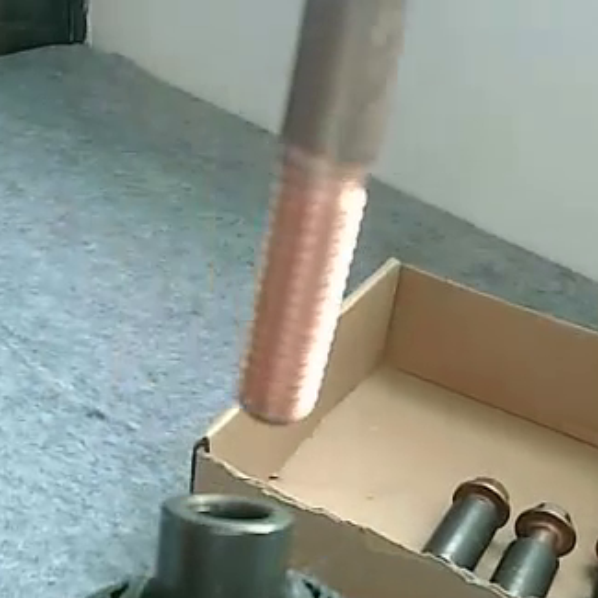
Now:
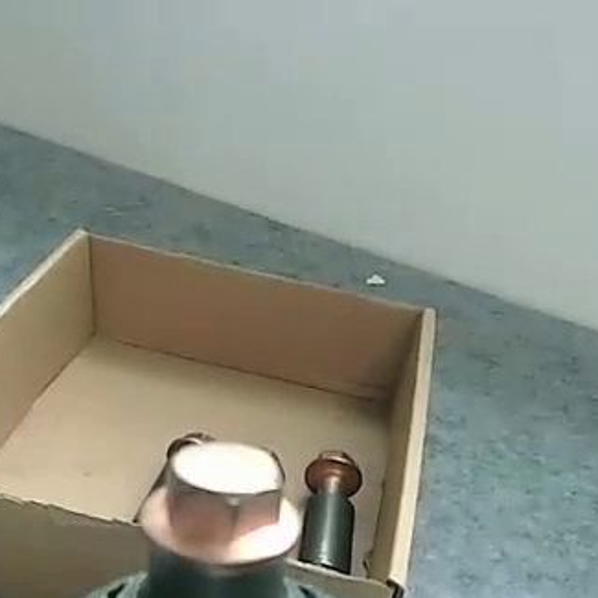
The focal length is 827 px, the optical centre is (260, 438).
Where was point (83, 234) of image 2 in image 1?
[396, 263]
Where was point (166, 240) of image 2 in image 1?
[454, 275]
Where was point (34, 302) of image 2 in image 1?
[345, 324]
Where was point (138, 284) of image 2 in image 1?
[439, 318]
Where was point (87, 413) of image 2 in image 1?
[371, 437]
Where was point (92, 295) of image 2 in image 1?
[390, 322]
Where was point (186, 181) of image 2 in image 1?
[479, 218]
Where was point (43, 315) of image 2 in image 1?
[348, 337]
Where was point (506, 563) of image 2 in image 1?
out of view
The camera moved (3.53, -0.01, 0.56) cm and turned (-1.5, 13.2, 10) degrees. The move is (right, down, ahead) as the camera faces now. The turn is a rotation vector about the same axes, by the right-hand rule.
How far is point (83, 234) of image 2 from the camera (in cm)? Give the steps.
Match in image 1: (396, 263)
Lens distortion: small
Corrected for the turn = (396, 263) rotated by (1.5, -13.2, -10) degrees = (171, 237)
Shift in x = 171 - 83 = 88 px
Pixels from centre = 171 - 260 = -89 px
Depth = (focal length × move right - pixels from centre × move ahead) / shift = (827 × 3.53 - (-89) × 0.56) / 88 = (2919.31 - (-49.84)) / 88 = 2969.15 / 88 = 33.7 cm
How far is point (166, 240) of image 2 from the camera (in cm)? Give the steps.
Match in image 1: (454, 275)
Lens distortion: small
Corrected for the turn = (454, 275) rotated by (1.5, -13.2, -10) degrees = (229, 242)
Shift in x = 229 - 166 = 63 px
Pixels from centre = 229 - 260 = -31 px
Depth = (focal length × move right - pixels from centre × move ahead) / shift = (827 × 3.53 - (-31) × 0.56) / 63 = (2919.31 - (-17.36)) / 63 = 2936.67 / 63 = 46.6 cm
